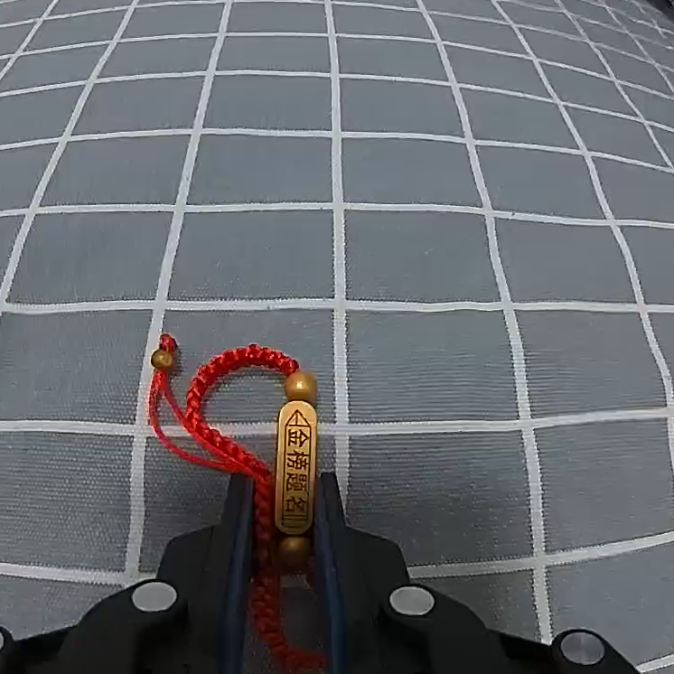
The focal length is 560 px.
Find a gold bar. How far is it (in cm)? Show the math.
Position in the image: (296, 462)
Endpoints: (294, 534), (297, 400)
Size in pixels = sqrt((297 - 294)^2 + (534 - 400)^2) = 134 px
Actual size: about 2.9 cm
Distance from the camera = focal length * actual size / size in pixels = 560 * 2.9 / 134 = 12.1 cm
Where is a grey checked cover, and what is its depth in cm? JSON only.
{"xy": [30, 79], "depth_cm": 20.1}
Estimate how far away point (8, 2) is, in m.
0.241
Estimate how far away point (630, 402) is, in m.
0.139
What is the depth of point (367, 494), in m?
0.128
